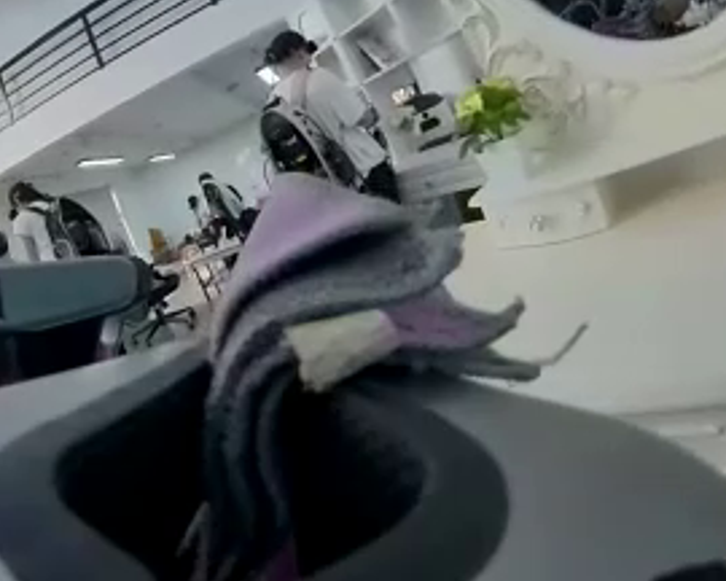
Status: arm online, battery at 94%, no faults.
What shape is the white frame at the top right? Rounded, like an oval
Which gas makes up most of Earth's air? Nitrogen
Of the cloth at x=318, y=324 and the point at x=254, y=41, which one is farther from the camera? Answer in a sentence. Of the point at x=254, y=41 and the cloth at x=318, y=324, the camera is farther from the point at x=254, y=41.
Let me know the depth of the point at x=4, y=154. Use meters. Answer in a sentence. The distance between the lens and the point at x=4, y=154 is 3.29 meters.
How far is the point at x=181, y=377 located from the cloth at x=318, y=324, in meters? Answer in a sentence. The estimated distance from the cloth at x=318, y=324 to the point at x=181, y=377 is 0.03 meters.
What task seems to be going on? A grey and purple cloth is being picked up or moved.
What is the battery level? The battery level is 94%.
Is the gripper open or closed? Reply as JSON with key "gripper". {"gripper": "closed"}
